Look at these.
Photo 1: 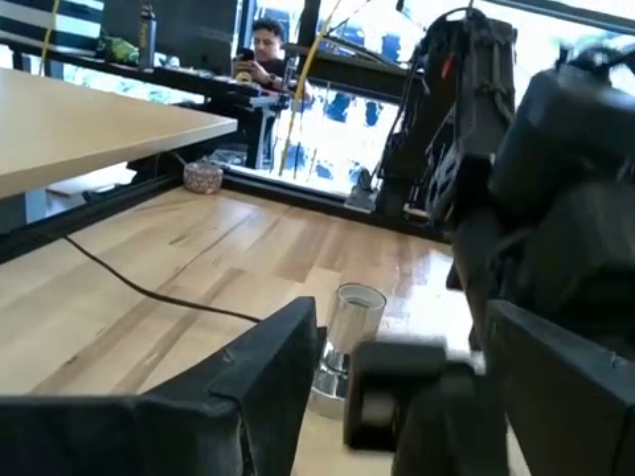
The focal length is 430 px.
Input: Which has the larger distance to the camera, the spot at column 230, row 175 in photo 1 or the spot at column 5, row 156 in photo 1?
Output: The spot at column 230, row 175 in photo 1
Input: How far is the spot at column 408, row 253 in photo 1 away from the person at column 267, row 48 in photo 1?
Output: Around 2477 millimetres
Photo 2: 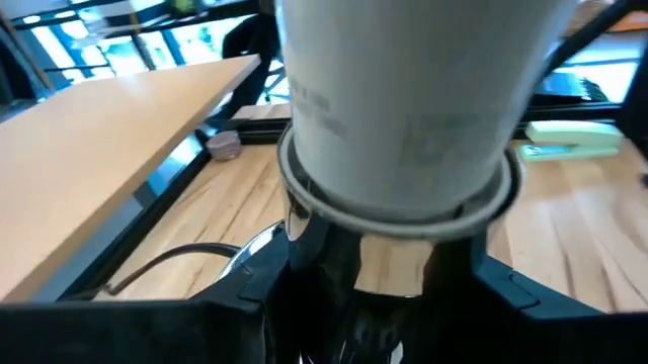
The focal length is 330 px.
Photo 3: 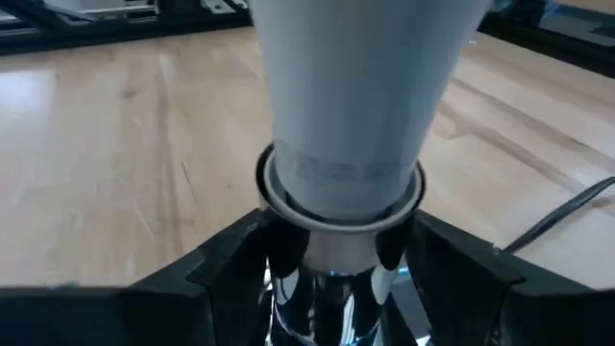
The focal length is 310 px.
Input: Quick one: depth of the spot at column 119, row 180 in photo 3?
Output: Around 198 millimetres
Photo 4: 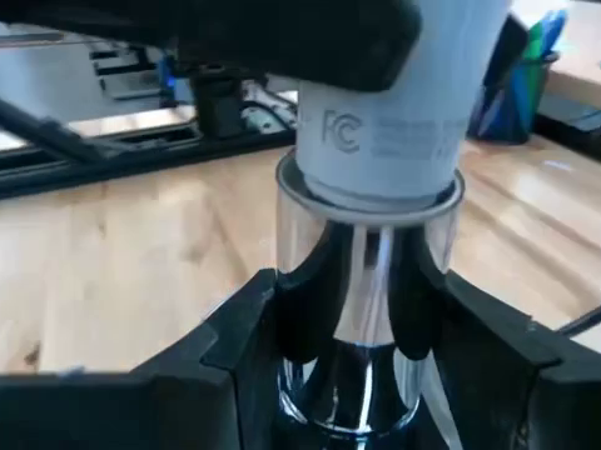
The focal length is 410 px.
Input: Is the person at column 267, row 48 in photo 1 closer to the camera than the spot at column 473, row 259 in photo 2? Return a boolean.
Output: False
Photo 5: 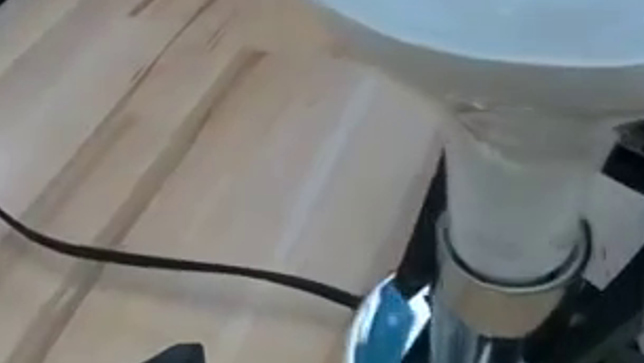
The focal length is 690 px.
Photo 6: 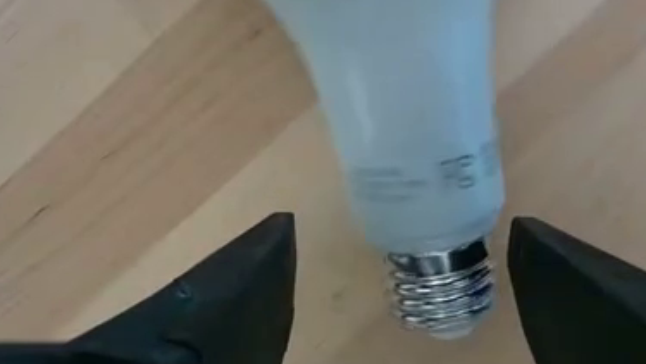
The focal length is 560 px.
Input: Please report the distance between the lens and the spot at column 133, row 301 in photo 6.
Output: Around 152 millimetres
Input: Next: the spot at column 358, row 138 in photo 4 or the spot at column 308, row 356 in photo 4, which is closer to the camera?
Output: The spot at column 358, row 138 in photo 4
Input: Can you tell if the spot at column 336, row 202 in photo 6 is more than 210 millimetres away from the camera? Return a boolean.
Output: False
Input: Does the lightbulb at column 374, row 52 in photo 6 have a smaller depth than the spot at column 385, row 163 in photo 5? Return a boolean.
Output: True
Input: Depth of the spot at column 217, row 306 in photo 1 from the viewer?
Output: Around 436 millimetres
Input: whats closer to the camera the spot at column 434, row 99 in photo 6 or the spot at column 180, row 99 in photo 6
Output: The spot at column 434, row 99 in photo 6
